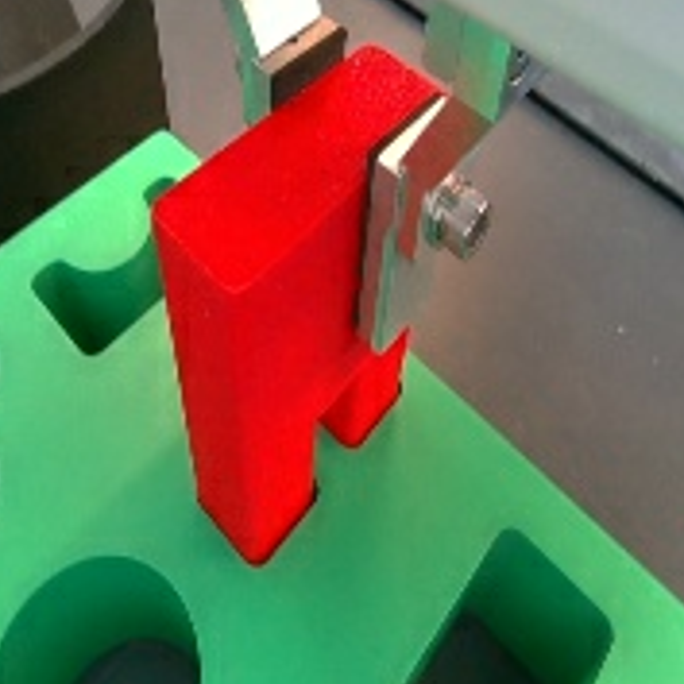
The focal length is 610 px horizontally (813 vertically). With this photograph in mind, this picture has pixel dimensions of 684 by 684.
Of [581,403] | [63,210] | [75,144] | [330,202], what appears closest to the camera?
[330,202]

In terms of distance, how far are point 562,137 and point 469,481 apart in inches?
8.43

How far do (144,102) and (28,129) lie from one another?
60mm

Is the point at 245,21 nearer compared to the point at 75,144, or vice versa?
the point at 245,21

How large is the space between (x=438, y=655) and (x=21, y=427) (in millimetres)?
143

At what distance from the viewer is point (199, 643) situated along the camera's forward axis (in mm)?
147

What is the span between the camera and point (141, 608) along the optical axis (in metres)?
0.18

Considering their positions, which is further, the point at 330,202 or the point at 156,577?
the point at 156,577

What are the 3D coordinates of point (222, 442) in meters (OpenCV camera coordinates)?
(-0.027, 0.017, 0.133)

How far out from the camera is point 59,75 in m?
0.26

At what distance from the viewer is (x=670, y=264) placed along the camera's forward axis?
0.30m

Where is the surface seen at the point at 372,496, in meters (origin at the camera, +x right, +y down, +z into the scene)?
(0.009, 0.033, 0.171)

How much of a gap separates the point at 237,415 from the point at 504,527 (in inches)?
3.40

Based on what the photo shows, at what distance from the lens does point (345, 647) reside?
150 millimetres

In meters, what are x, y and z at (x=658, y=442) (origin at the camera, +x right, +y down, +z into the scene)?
(0.126, 0.030, 0.247)

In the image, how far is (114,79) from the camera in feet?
0.92

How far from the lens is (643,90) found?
0.07 metres

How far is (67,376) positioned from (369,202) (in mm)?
113

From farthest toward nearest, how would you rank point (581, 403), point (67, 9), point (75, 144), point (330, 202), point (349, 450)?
1. point (67, 9)
2. point (75, 144)
3. point (581, 403)
4. point (349, 450)
5. point (330, 202)

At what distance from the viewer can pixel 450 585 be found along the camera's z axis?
6.31 inches

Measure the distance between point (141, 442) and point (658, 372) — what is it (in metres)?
0.21

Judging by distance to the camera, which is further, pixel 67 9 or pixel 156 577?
pixel 67 9

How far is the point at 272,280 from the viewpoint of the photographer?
10.9 centimetres
